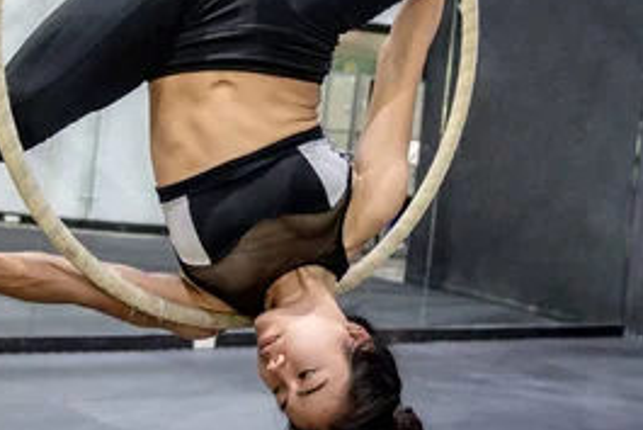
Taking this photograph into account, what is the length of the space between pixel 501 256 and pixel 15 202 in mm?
2950

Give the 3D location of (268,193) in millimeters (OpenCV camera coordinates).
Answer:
(-104, -44, 2259)

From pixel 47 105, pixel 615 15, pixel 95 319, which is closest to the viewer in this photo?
pixel 47 105

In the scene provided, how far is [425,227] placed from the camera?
7.55 metres

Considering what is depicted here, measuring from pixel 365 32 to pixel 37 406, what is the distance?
10.6 ft

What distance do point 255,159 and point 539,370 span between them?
11.7 feet

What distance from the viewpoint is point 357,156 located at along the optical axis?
2563mm

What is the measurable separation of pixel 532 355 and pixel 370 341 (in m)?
3.77

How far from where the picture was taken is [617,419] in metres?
4.66

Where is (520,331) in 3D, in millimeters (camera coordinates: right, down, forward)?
(1097, 638, 6369)

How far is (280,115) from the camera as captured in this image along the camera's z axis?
7.56ft

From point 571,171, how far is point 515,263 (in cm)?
70

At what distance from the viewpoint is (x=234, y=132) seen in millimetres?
2266

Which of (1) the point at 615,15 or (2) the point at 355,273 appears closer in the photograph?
(2) the point at 355,273

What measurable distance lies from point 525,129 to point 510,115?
146 mm

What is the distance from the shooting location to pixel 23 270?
2.22 m

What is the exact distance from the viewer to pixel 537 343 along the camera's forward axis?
630cm

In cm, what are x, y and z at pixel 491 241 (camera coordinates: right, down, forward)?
(107, 17, 725)

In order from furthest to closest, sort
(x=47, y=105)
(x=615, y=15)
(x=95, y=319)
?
(x=615, y=15)
(x=95, y=319)
(x=47, y=105)

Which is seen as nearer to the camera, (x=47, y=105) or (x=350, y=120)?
(x=47, y=105)

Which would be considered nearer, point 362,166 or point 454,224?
point 362,166

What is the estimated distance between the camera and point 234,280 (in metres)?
2.32

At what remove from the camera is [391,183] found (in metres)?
2.52
